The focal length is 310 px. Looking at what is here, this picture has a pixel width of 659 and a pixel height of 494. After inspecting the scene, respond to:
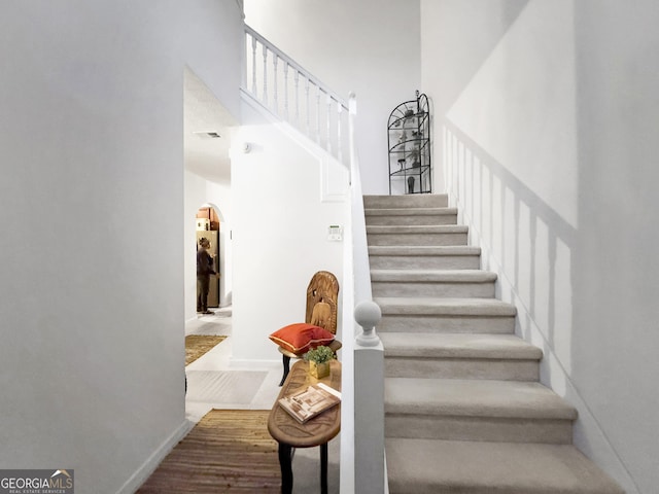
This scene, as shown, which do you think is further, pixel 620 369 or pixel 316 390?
pixel 316 390

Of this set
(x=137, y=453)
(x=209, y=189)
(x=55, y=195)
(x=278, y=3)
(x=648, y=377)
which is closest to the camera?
(x=648, y=377)

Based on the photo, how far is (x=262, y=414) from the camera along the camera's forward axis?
259 cm

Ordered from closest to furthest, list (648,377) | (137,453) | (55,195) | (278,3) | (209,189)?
(648,377), (55,195), (137,453), (278,3), (209,189)

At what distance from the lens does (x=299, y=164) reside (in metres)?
3.51

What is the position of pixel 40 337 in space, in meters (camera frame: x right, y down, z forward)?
(-1.09, 0.34, 1.18)

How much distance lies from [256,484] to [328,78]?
531 centimetres

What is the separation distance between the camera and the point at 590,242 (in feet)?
4.39

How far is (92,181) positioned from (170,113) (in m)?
0.89

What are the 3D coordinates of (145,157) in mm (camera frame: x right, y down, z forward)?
(-1078, -523, 1834)

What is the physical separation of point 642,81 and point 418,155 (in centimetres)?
364

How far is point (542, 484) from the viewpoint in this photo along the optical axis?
1.14 metres

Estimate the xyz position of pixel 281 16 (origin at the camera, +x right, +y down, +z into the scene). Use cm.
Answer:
(-78, -374, 508)

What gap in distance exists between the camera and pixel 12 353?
1.08 m

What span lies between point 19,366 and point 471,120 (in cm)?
314

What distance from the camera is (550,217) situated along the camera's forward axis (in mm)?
1609

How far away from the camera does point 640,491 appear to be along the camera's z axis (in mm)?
1078

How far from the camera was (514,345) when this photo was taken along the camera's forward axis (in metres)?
1.66

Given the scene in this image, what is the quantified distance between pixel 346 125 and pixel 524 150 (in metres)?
3.65

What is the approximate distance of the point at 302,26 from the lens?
200 inches

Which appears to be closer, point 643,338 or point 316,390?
point 643,338

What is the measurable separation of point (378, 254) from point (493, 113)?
4.27 feet

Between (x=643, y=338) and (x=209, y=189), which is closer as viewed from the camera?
(x=643, y=338)
